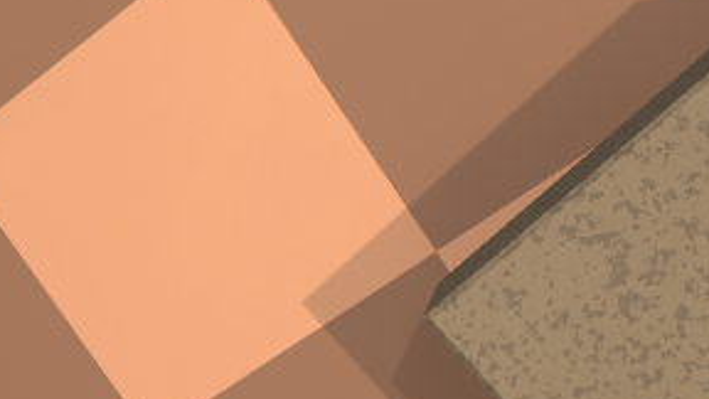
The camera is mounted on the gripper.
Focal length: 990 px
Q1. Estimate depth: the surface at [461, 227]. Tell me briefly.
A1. Close to 5.4 inches.

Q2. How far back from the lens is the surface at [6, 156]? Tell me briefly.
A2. Around 5.8 inches.

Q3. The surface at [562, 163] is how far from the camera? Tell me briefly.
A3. Maybe 5.3 inches.

